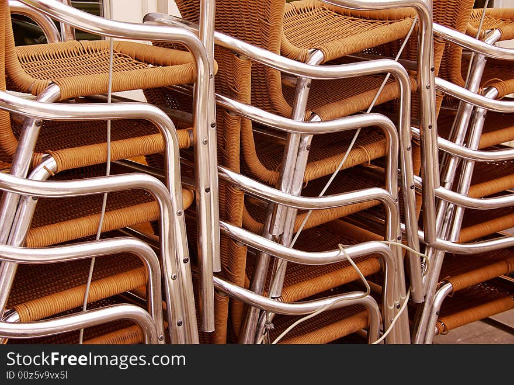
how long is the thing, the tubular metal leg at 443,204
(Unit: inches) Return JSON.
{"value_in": 24}

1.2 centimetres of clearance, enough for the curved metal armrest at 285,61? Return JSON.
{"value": false}

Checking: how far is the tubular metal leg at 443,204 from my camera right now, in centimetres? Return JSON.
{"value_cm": 206}

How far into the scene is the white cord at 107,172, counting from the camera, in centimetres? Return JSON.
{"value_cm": 157}

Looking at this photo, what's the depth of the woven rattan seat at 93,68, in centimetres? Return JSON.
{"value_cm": 175}

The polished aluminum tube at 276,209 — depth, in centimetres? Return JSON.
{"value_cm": 177}

